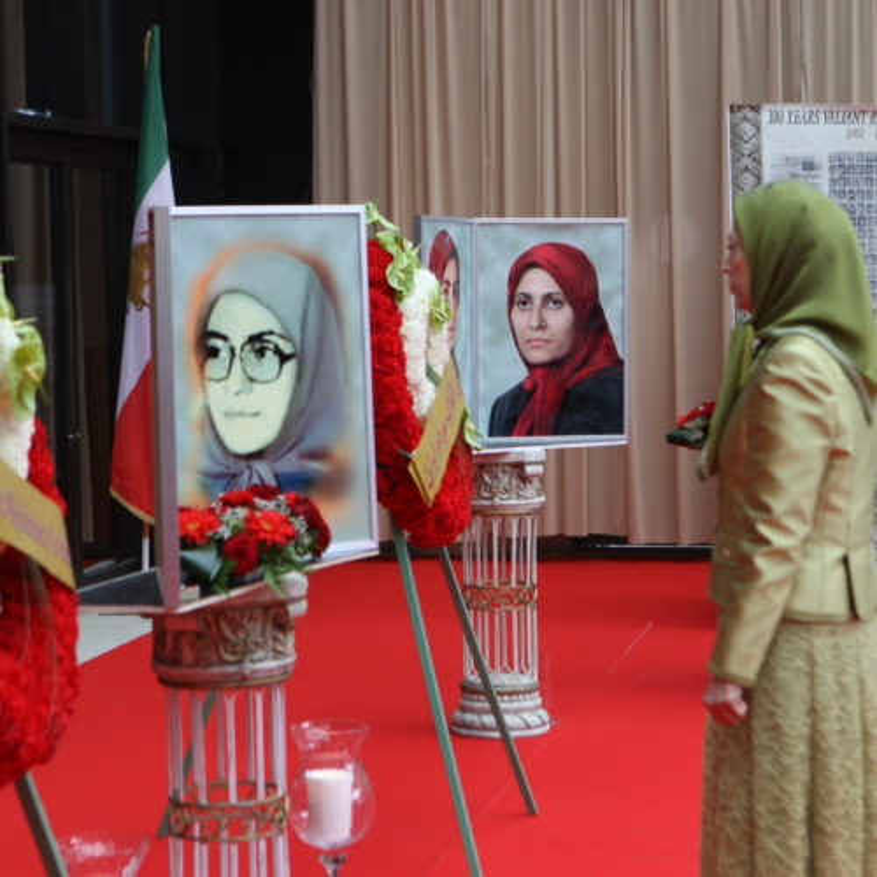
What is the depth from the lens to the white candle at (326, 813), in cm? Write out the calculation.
Opposite edges: (328, 768), (328, 849)
True span across the view ≈ 16.8 cm
Span in pixels = 849 - 768 = 81 px
Focal length ≈ 1760 px
Distance from the camera = focal length × true span / span in pixels = 1760 × 16.8 / 81 = 365.0 cm
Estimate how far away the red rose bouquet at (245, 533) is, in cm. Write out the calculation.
Opposite edges: (179, 554), (328, 526)
True span across the view ≈ 27.7 cm
Span in pixels = √((328 - 179)² + (554 - 526)²) = 152 px
Distance from the camera = focal length × true span / span in pixels = 1760 × 27.7 / 152 = 320.7 cm
